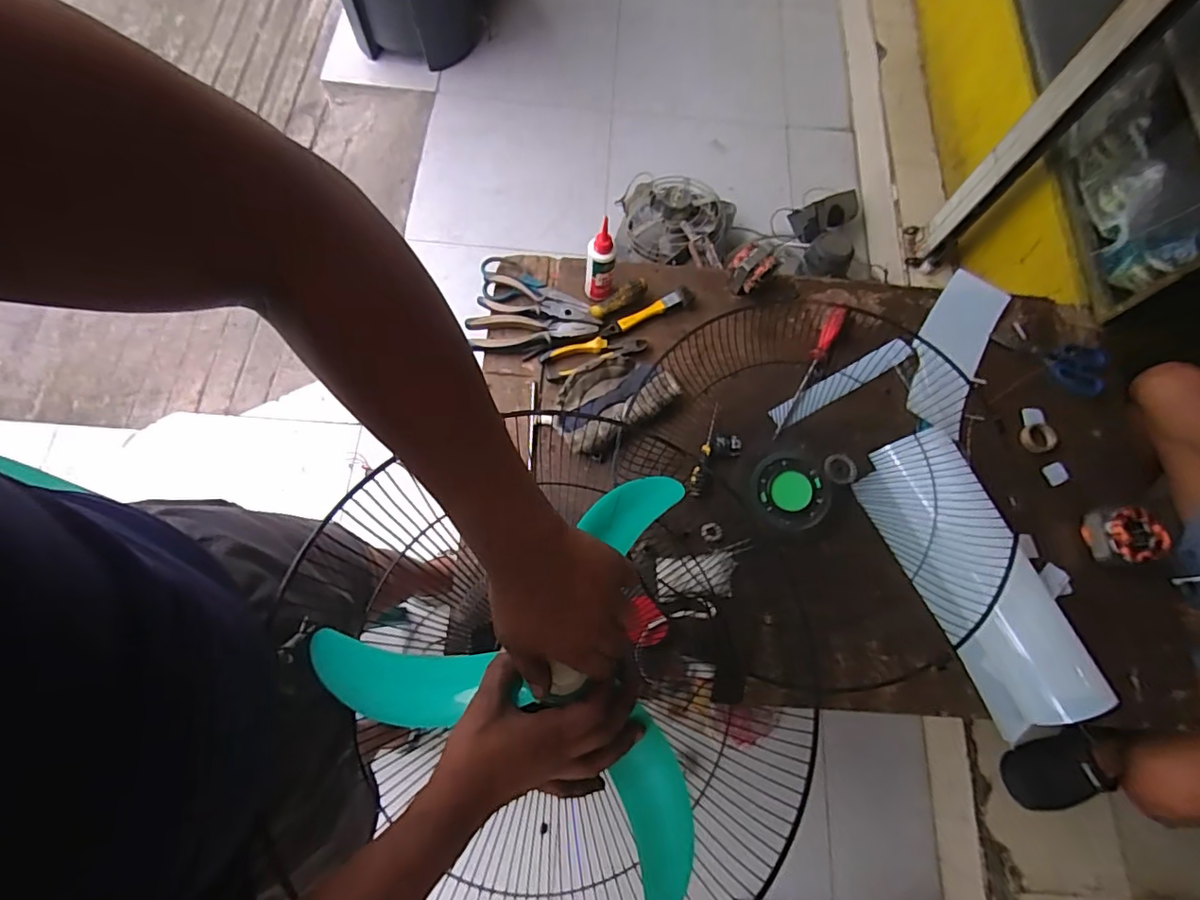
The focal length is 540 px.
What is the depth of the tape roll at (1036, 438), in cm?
81.0
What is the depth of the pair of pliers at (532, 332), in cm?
81.2
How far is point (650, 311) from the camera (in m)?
0.829
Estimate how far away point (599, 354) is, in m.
0.798
